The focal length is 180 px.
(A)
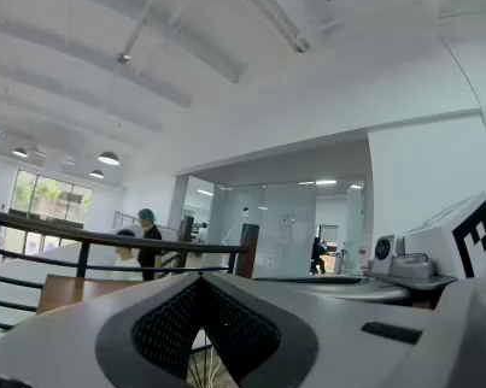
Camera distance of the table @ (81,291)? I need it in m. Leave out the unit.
0.67
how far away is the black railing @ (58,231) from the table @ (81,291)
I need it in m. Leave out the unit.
0.41
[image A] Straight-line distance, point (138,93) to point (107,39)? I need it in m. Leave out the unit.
1.40
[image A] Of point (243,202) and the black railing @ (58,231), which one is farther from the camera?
point (243,202)
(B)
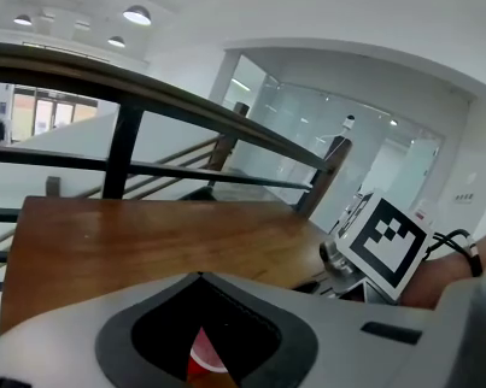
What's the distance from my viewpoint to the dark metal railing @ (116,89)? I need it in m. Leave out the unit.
0.29
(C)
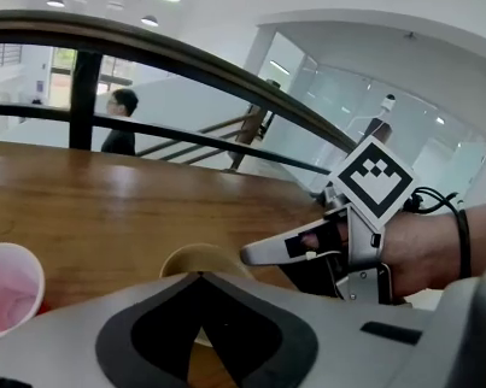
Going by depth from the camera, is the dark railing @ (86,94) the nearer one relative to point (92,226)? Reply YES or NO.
NO.
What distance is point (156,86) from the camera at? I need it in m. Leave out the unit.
1.53
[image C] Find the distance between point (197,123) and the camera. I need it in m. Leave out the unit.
1.98
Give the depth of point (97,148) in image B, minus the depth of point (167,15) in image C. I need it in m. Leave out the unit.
-2.38
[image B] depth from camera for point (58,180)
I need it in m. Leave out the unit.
1.26
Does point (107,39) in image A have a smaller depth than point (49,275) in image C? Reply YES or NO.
NO.
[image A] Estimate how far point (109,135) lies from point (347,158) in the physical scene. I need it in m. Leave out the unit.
6.20
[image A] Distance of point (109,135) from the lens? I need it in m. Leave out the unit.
4.40
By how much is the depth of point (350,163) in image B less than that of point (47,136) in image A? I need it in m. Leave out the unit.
0.61
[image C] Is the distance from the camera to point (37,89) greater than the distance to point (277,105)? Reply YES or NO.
YES.
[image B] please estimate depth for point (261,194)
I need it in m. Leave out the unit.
3.64
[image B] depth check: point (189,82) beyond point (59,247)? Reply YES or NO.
YES.
